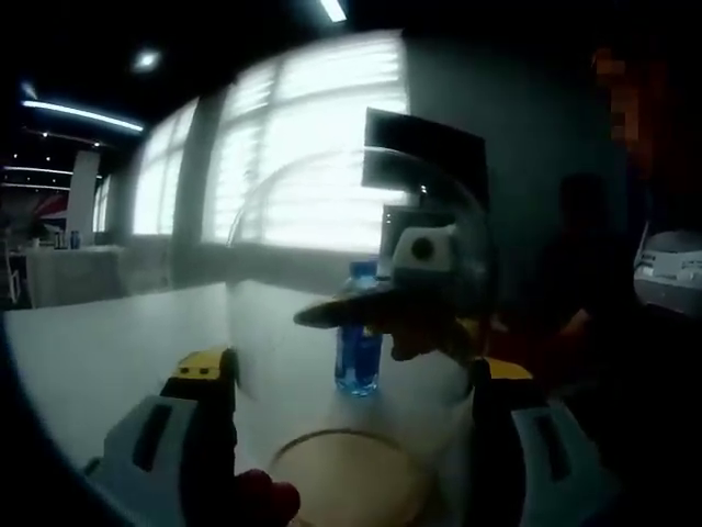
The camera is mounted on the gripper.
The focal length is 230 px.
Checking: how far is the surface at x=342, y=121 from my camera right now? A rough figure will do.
139 cm
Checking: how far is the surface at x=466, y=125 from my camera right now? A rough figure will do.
110 cm
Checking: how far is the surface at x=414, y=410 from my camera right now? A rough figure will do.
28 cm
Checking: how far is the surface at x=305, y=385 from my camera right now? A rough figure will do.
34 cm
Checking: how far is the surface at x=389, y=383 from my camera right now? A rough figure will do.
36 cm
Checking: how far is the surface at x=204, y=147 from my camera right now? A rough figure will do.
185 cm
